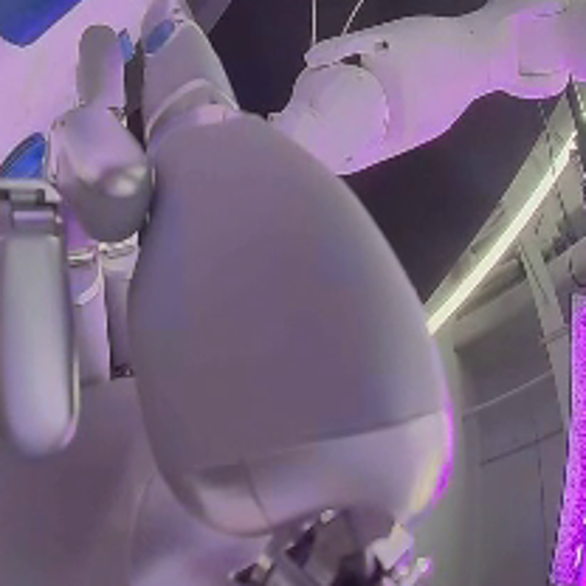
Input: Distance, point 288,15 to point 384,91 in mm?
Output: It's about 448 millimeters.
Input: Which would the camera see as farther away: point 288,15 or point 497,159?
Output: Point 497,159 is deeper.
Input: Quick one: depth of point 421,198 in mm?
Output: That's 1052 millimeters.
